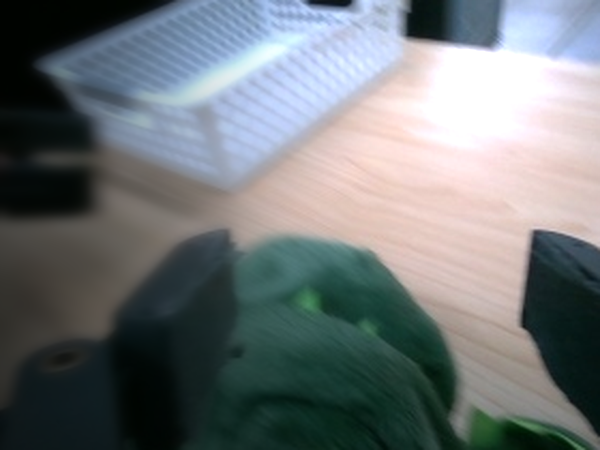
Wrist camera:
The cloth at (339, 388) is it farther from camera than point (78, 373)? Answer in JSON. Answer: {"estimate": true}
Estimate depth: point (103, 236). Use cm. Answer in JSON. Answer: {"estimate_cm": 36.2}
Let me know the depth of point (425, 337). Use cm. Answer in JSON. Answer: {"estimate_cm": 18.5}
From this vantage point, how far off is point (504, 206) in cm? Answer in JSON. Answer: {"estimate_cm": 30.2}
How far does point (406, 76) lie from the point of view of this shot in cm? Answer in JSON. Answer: {"estimate_cm": 47.8}
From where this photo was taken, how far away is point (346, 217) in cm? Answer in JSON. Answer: {"estimate_cm": 32.4}
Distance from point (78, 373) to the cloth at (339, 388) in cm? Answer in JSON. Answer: {"estimate_cm": 6.6}
